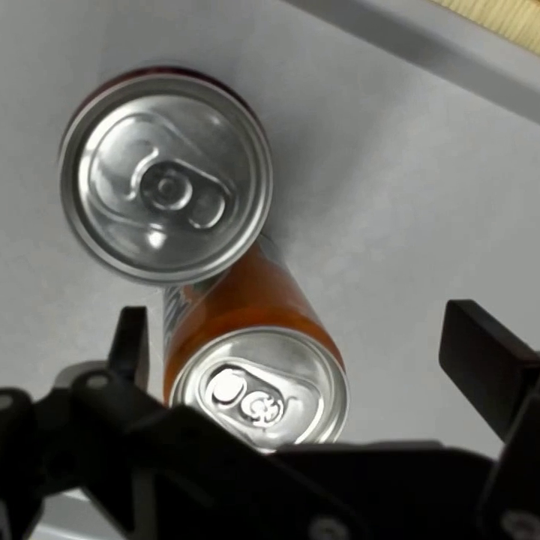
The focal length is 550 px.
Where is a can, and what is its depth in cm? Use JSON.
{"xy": [166, 152], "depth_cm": 13.5}
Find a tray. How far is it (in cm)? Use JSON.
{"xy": [472, 171], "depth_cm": 24.6}
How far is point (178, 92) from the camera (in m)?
0.131
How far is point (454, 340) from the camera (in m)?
0.153
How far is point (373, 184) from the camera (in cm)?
24.6
